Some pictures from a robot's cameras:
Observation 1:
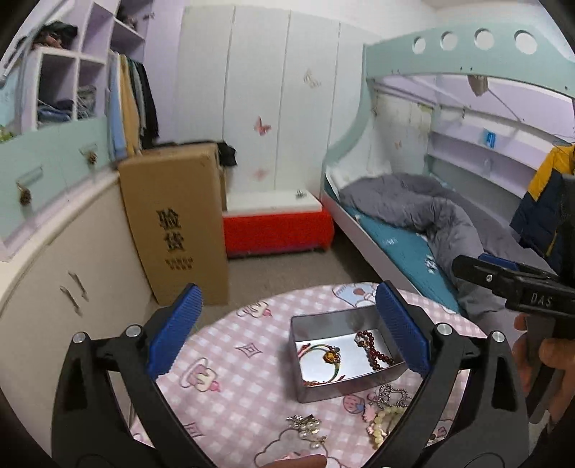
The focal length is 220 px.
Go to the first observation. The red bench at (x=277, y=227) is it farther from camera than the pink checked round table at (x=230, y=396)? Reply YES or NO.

YES.

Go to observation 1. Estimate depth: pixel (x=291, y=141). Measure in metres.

Approximately 1.57 m.

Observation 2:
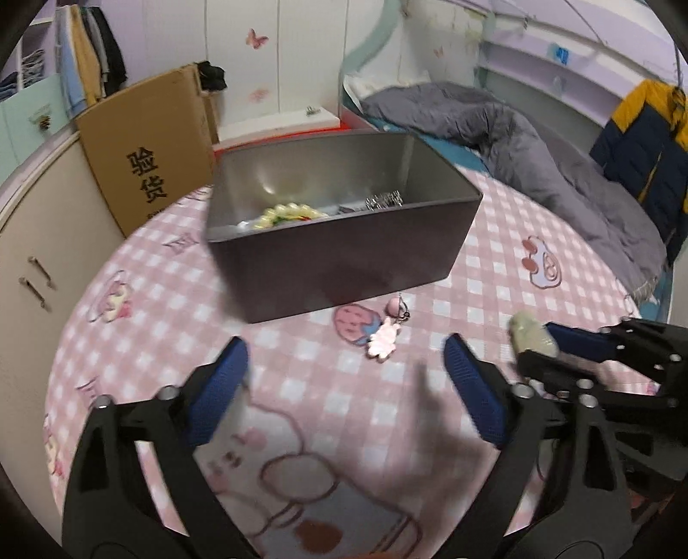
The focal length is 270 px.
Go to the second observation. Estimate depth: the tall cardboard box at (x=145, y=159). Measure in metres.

Approximately 0.66 m.

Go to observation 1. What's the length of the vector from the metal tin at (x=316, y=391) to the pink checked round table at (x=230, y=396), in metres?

Approximately 0.11 m.

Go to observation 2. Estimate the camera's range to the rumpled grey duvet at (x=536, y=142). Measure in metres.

Approximately 0.68 m.

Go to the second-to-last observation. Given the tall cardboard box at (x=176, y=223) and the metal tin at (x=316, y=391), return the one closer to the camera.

The metal tin.

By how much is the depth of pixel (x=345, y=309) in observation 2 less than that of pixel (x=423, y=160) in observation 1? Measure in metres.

1.74 m.

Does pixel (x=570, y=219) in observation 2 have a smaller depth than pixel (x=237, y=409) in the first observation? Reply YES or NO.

NO.

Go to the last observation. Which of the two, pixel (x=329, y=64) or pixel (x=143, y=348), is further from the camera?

Pixel (x=329, y=64).

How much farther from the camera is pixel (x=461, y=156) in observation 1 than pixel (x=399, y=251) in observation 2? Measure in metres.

1.34 m.

